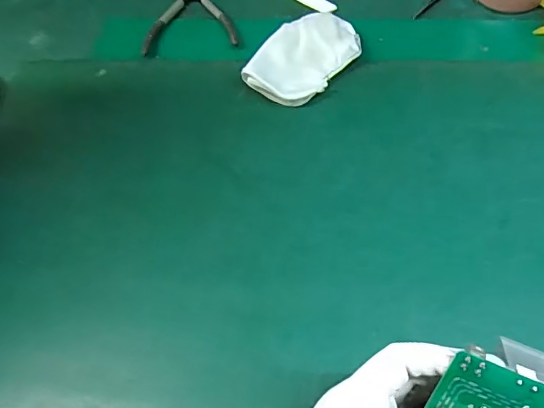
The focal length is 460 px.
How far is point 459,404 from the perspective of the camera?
24.1 cm

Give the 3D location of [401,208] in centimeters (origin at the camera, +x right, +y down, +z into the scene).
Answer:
(11.7, 0.4, 41.1)

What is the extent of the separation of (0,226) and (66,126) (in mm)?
130

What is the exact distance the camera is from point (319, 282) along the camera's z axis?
392mm

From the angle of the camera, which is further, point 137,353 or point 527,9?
point 527,9

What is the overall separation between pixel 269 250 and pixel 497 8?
414 millimetres

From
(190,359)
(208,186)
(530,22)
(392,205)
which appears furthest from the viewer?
(530,22)

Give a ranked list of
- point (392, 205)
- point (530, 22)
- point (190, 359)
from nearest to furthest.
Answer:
point (190, 359)
point (392, 205)
point (530, 22)

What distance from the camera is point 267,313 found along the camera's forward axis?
38.6 centimetres

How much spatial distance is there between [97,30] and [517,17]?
19.61 inches

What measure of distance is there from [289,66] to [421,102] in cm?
14.3

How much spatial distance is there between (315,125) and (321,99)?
3.4 centimetres

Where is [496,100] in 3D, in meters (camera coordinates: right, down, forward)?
(0.231, -0.106, 0.464)

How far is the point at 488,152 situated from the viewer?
1.427 feet

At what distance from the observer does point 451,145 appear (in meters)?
0.442

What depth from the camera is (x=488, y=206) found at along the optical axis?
15.94 inches

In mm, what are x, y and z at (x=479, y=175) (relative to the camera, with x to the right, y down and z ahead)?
(194, -27, 421)

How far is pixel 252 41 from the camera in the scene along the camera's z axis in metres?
0.551

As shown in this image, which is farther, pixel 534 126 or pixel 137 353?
pixel 534 126

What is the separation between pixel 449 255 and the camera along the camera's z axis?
38.4 centimetres

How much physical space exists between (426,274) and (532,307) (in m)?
0.085

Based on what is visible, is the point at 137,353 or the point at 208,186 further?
the point at 208,186

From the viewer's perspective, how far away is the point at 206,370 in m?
0.366
